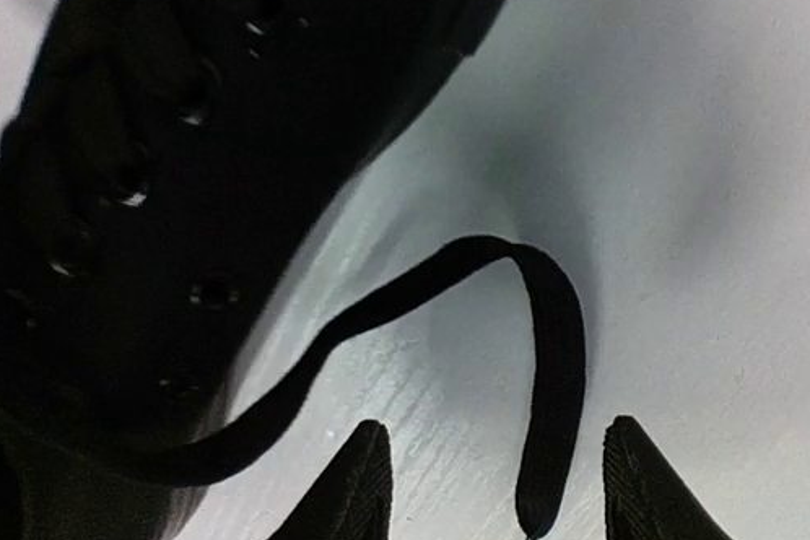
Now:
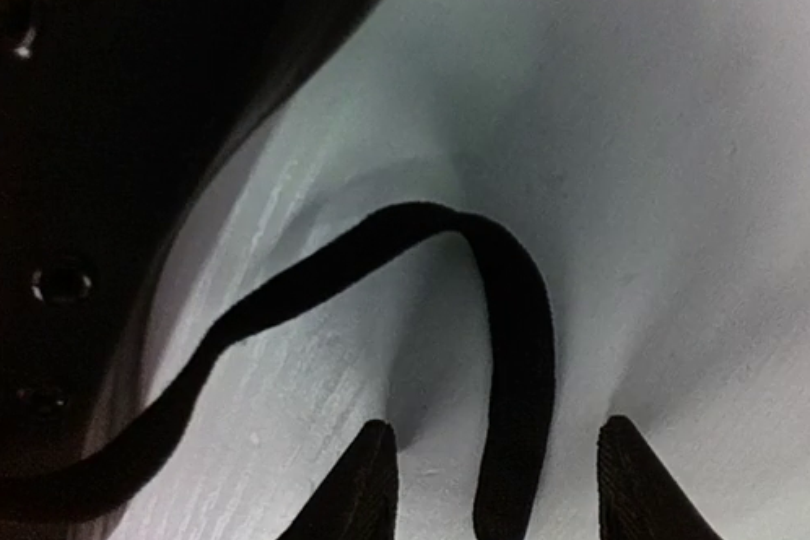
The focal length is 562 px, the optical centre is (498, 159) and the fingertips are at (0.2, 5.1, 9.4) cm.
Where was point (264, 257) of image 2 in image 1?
[350, 279]
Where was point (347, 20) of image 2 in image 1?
[429, 94]
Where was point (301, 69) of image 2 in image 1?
[392, 132]
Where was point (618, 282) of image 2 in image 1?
[638, 299]
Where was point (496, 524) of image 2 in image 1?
[534, 503]
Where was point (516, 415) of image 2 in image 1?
[551, 411]
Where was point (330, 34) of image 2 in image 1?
[417, 106]
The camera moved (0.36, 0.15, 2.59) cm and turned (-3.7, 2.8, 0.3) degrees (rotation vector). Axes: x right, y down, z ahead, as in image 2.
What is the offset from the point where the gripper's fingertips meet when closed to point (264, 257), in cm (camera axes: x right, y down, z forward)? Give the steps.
Match in image 1: (350, 279)
Lens distortion: too large to triangulate
Estimated depth ≈ 9.4 cm
Right of the camera ≈ -4.2 cm
Down from the camera ≈ 1.8 cm
Offset = (right, down, depth) - fingertips = (-4.2, 1.8, 9.4) - (0.2, 5.1, 9.4) = (-4.4, -3.3, 0.0) cm
Would the fingertips close on that exact spot? no
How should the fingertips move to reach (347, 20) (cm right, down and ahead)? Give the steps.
Match in image 1: (429, 94)
Lens distortion: too large to triangulate
Estimated depth ≈ 8.1 cm
Right of the camera ≈ -2.3 cm
Down from the camera ≈ -2.1 cm
Offset = (right, down, depth) - fingertips = (-2.3, -2.1, 8.1) - (0.2, 5.1, 9.4) = (-2.5, -7.2, -1.3) cm
Would the fingertips close on that exact spot? no
